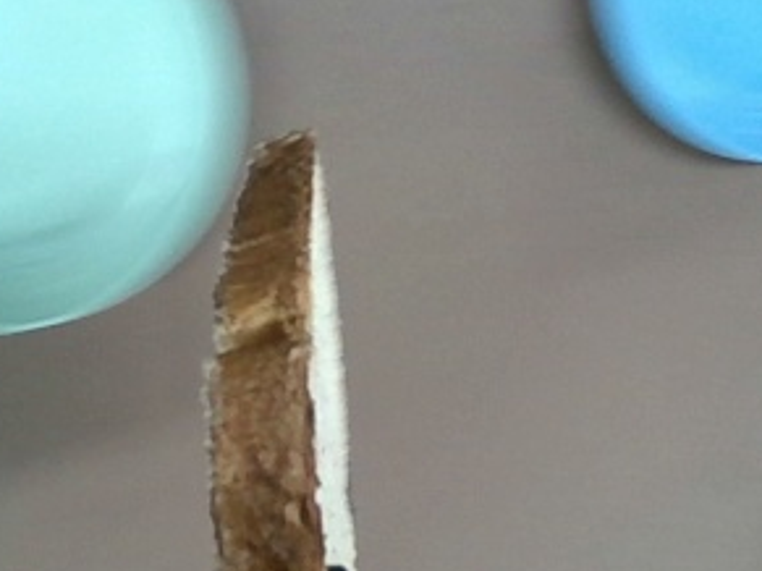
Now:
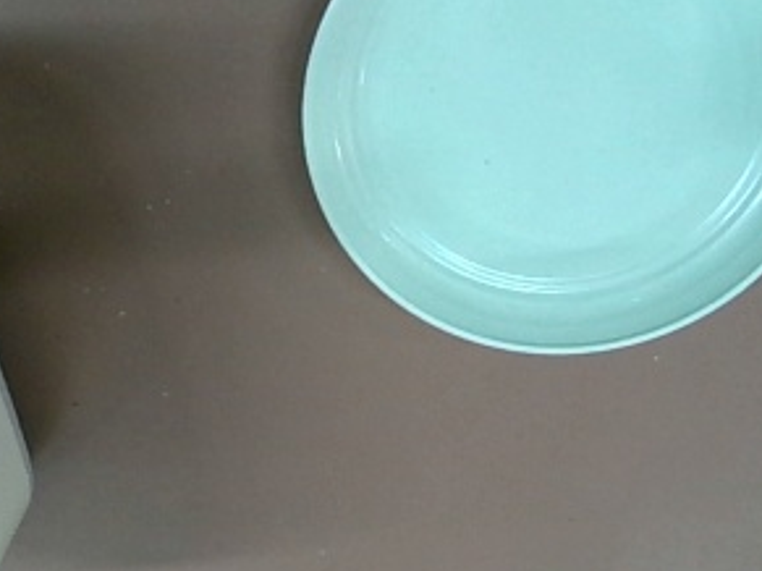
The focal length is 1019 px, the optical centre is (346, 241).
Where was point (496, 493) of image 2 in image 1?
[60, 495]
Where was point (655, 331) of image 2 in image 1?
[137, 287]
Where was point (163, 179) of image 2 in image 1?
out of view
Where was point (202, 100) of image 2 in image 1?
out of view
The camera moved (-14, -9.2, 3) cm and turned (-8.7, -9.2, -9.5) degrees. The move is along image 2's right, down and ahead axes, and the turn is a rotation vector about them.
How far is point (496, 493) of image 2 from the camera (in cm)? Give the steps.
Same point in image 1: (60, 495)
Lens distortion: small
Corrected for the turn = (60, 495) rotated by (8.7, 9.2, 9.5) degrees = (211, 296)
Parallax in x = 211 - 496 = -285 px
Pixels from centre = 211 - 346 = -135 px
Depth = (focal length * move right - pixels from centre * move ahead) / parallax = (1019 * (-14) - (-135) * 3) / (-285) = (-14266 - (-405)) / (-285) = -13861 / (-285) = 48.6 cm
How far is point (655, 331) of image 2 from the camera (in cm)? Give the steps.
Same point in image 1: (137, 287)
Lens distortion: small
Corrected for the turn = (137, 287) rotated by (8.7, 9.2, 9.5) degrees = (310, 111)
Parallax in x = 310 - 655 = -345 px
Pixels from centre = 310 - 346 = -36 px
Depth = (focal length * move right - pixels from centre * move ahead) / parallax = (1019 * (-14) - (-36) * 3) / (-345) = (-14266 - (-108)) / (-345) = -14158 / (-345) = 41.0 cm
